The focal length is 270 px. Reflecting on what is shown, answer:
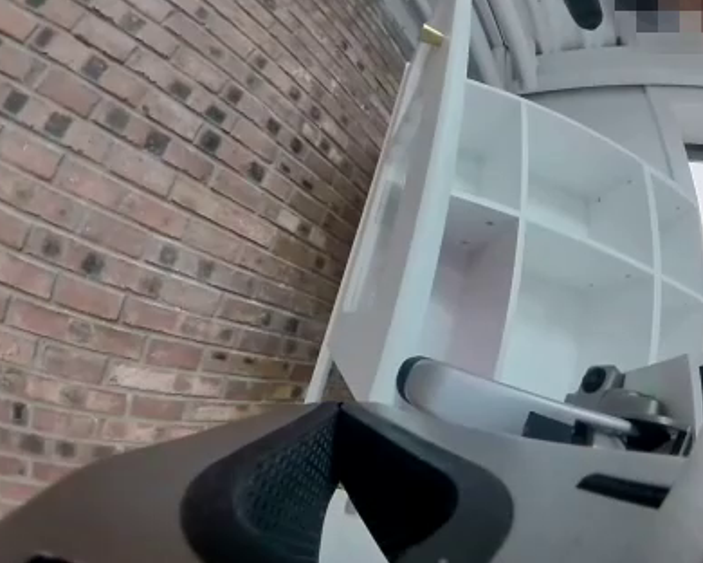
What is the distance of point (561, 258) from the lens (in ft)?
1.78

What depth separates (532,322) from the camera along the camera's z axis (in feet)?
2.15

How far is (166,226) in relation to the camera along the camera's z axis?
421 millimetres

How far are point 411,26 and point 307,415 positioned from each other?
1.44 meters

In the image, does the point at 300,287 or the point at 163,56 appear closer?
the point at 163,56

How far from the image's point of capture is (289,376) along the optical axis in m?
0.68

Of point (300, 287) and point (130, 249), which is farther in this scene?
point (300, 287)

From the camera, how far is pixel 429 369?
0.384 ft

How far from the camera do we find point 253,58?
0.47 metres

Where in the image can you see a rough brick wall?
(40, 165)

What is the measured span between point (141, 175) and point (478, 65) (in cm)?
131.1

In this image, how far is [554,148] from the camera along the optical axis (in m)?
0.59

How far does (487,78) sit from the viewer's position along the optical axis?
967 mm

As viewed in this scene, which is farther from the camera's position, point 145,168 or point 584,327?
point 584,327

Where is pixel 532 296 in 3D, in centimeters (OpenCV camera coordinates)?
(49.1, 4.6, 66.4)

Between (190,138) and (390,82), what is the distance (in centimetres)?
79.0

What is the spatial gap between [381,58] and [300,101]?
1.582ft

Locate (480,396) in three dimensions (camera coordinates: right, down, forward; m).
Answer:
(0.054, 0.049, 0.105)
